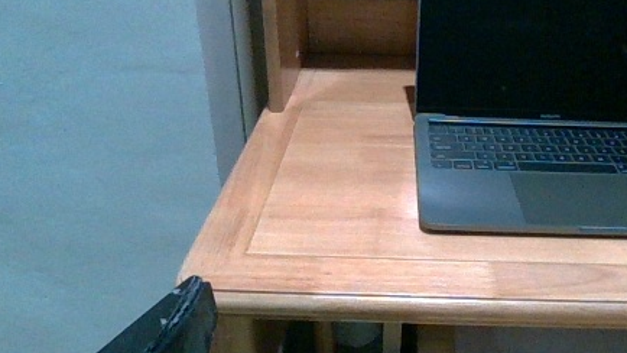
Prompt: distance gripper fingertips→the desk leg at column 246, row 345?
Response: 361 millimetres

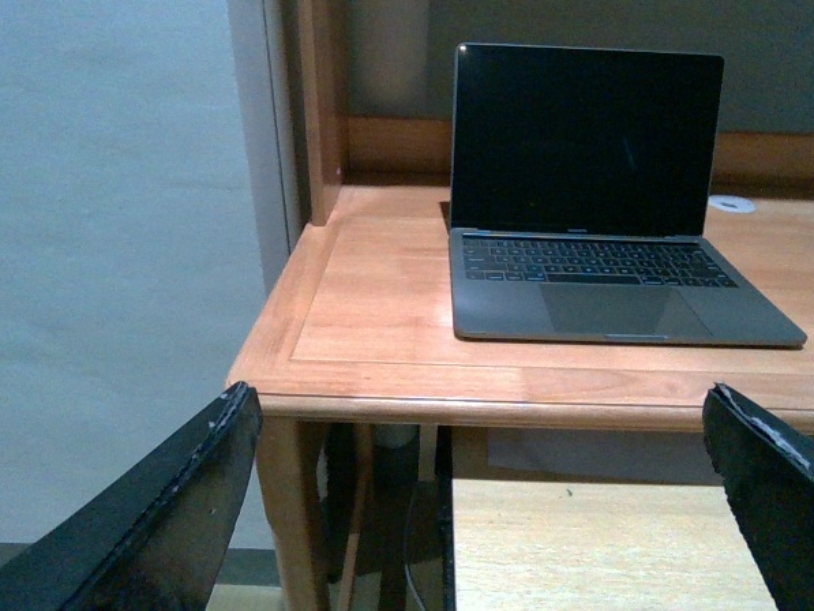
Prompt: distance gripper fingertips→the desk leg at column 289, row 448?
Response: 363 millimetres

